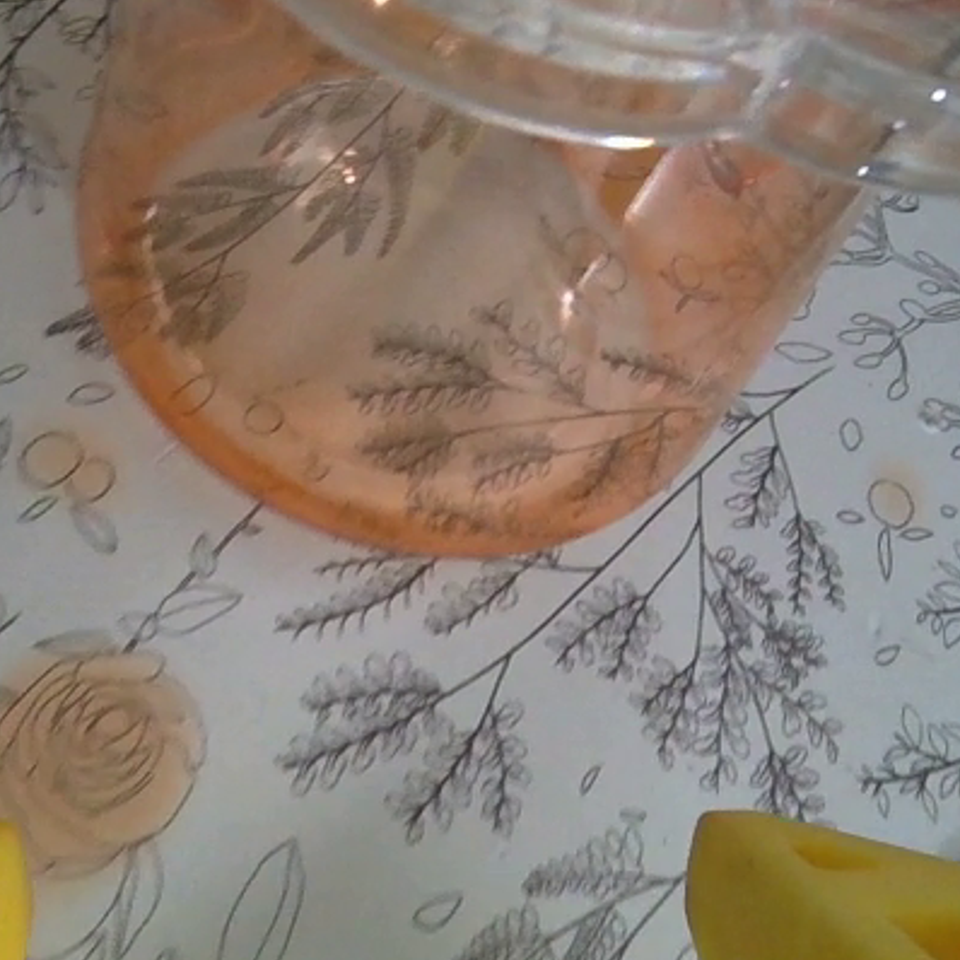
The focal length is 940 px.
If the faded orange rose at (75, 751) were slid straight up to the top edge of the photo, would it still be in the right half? No.
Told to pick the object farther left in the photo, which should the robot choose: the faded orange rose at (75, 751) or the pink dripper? The faded orange rose.
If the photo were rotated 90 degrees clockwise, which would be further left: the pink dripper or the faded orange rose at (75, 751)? The faded orange rose.
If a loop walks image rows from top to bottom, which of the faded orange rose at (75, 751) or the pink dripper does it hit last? The faded orange rose.
